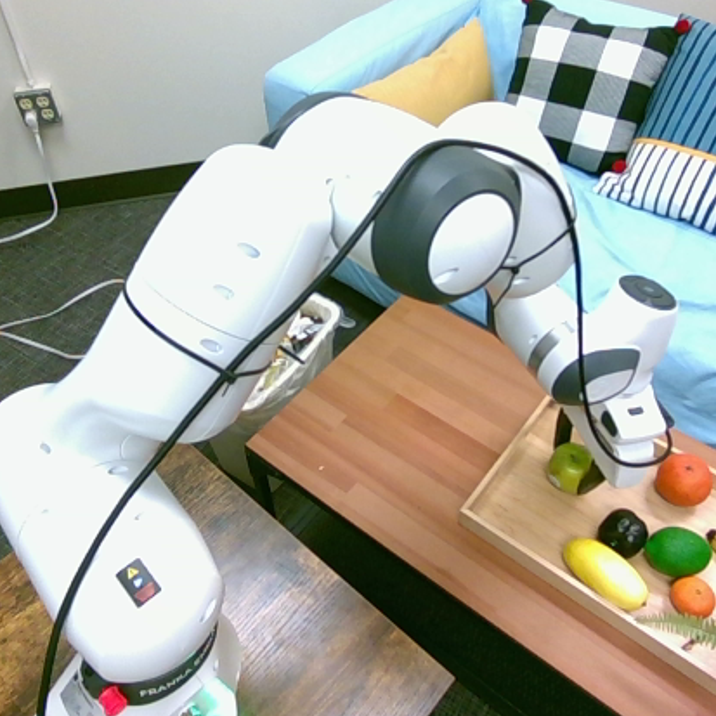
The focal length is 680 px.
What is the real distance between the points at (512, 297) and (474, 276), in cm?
19.5
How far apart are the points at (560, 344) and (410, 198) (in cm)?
40.3
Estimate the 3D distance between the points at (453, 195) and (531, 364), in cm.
42.3
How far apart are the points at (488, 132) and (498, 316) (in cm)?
34.4
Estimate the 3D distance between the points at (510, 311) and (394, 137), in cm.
40.6
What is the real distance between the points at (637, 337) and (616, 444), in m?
0.149
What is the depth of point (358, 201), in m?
0.441
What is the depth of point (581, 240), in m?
0.586
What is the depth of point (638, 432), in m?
0.808
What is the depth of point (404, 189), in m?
0.415
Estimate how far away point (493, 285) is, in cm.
60.4
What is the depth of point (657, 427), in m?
0.813
